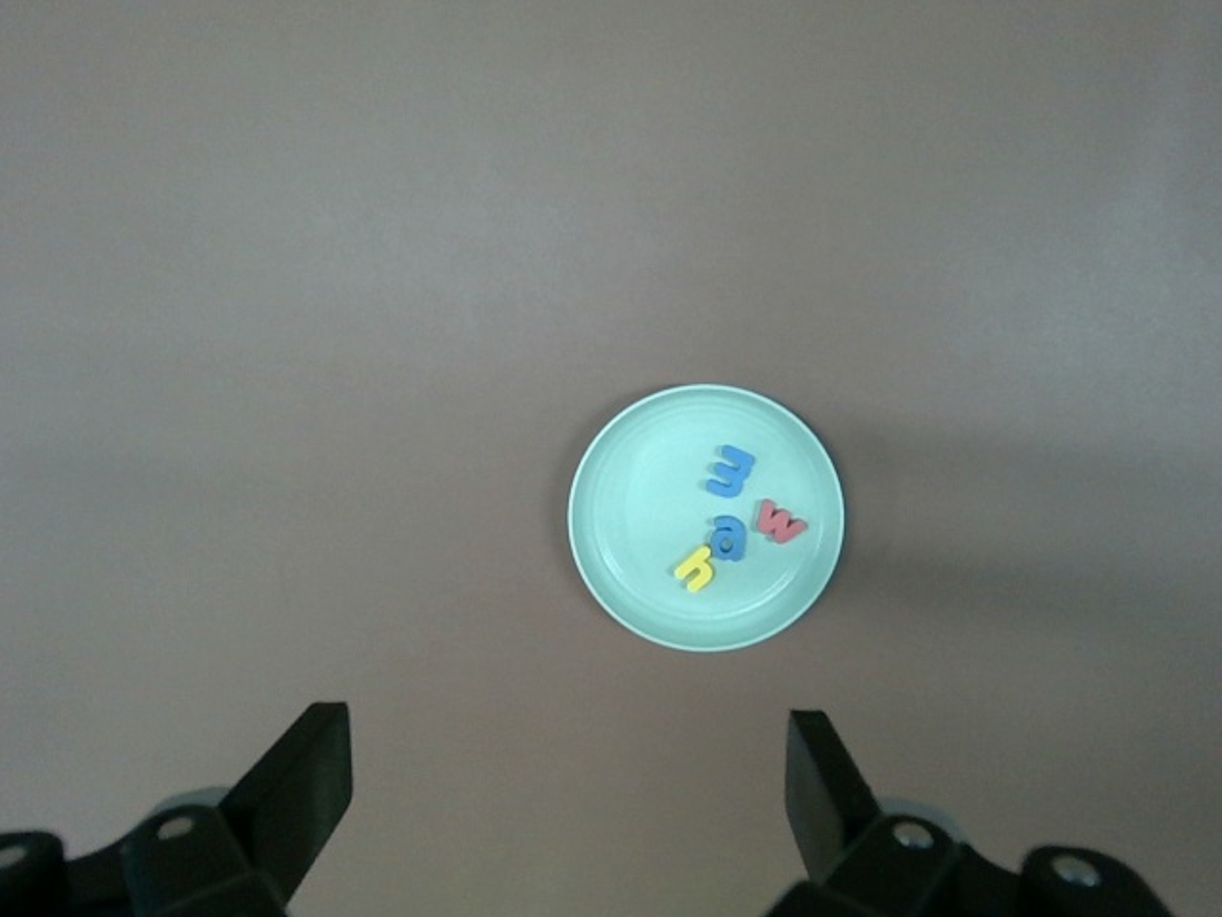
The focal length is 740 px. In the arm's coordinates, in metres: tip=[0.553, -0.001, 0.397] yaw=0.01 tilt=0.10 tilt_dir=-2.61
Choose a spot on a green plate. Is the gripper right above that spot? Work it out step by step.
Green plate: pixel (642, 507)
Going straight down, the gripper lands at: (648, 476)
Offset right in the image ~ -0.005 m
Offset up in the image ~ -0.024 m
Image right, in the arm's axes = (cos(yaw), sin(yaw)) = (cos(0.01), sin(0.01)) = (1.000, 0.010)
Image up, in the arm's axes = (-sin(yaw), cos(yaw)) = (-0.010, 1.000)
Move = offset right * image right + offset up * image up = -0.005 * (1.000, 0.010) + (-0.024) * (-0.010, 1.000) = (-0.005, -0.024) m
Goal = tip + move = (0.553, -0.001) + (-0.005, -0.024) = (0.548, -0.025) m
Length of the move = sqrt((-0.005)**2 + (-0.024)**2) = 0.025 m
Lined up (within 0.02 m)? 0.025 >= 0.02, so no
